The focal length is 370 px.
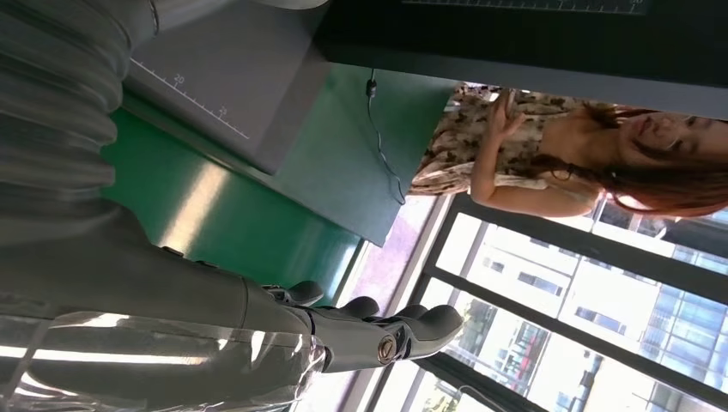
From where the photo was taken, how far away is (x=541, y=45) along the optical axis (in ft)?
0.815

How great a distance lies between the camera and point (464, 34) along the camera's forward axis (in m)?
0.277

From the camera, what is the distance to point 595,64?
0.229 m

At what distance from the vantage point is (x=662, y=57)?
0.213 m

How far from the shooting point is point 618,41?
0.744ft

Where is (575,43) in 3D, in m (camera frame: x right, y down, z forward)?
(0.138, -0.109, 0.238)

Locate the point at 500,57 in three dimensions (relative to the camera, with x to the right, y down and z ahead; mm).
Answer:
(97, -108, 259)

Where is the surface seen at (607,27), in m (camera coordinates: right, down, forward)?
(0.155, -0.117, 0.232)

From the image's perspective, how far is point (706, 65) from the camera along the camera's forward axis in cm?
20.3

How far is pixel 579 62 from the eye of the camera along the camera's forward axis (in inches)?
9.21

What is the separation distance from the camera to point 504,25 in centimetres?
26.5

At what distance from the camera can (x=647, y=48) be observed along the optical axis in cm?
21.8
